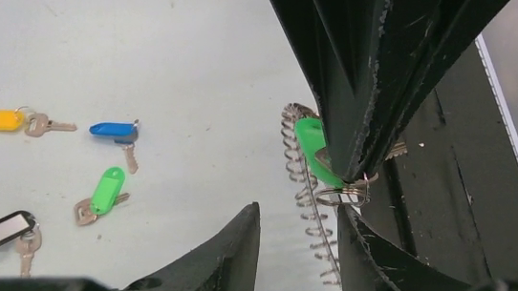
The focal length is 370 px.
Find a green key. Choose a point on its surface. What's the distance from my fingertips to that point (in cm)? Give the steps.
Where the fingertips would meet: pixel (297, 207), depth ≈ 14.9 cm
Green key: pixel (109, 188), depth ≈ 35.9 cm
Forward = object depth - fingertip depth = 35.9 - 14.9 = 21.0 cm
Right of the fingertips ≈ -18.5 cm
Down from the fingertips ≈ 0.7 cm
Total distance = sqrt(forward^2 + right^2 + down^2) = sqrt(21.0^2 + (-18.5)^2 + 0.7^2) = 28.0 cm
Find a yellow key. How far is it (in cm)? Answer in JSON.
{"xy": [7, 119], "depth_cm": 38.1}
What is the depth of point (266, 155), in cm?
37.3
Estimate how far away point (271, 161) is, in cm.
37.1
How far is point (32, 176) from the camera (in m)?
0.370
